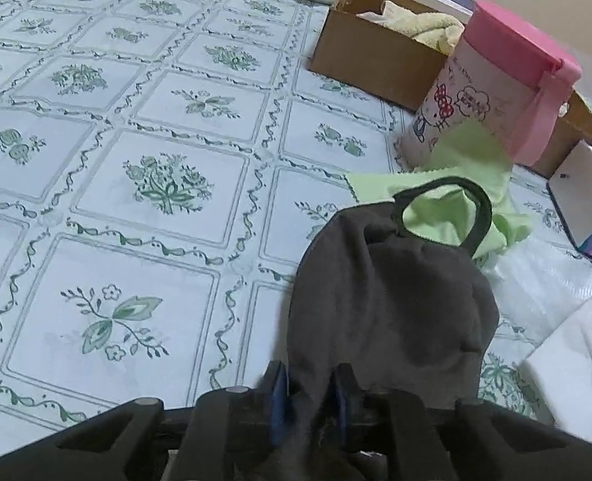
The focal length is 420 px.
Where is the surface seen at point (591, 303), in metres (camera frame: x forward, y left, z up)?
(0.207, -0.180, -0.035)

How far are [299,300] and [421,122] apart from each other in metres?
0.196

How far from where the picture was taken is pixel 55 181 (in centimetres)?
19.8

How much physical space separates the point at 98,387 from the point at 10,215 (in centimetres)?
10.4

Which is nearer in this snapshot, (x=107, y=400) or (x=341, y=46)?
(x=107, y=400)

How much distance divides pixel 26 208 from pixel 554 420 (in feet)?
0.990

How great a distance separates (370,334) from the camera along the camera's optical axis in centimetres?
16.6

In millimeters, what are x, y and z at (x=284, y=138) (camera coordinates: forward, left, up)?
(275, 8, 69)

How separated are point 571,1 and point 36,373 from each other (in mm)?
1785

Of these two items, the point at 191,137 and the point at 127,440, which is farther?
the point at 191,137

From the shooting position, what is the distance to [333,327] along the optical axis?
6.22 inches

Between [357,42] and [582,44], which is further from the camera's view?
[582,44]

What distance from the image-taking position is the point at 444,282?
17.8cm

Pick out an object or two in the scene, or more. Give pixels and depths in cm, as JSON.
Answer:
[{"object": "pink-lidded Hello Kitty canister", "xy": [486, 84], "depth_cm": 23.9}, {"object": "yellow cloth", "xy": [430, 27], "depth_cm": 40.5}, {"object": "brown cardboard box", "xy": [370, 51], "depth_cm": 33.0}, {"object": "green floral cloth", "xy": [101, 140], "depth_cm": 22.7}, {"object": "dark grey face mask", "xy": [386, 302], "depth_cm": 17.9}]

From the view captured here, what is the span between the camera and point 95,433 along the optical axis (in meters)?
0.075

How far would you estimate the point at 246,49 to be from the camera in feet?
1.157

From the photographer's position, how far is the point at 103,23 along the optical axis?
1.075ft

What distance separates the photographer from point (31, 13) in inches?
12.44
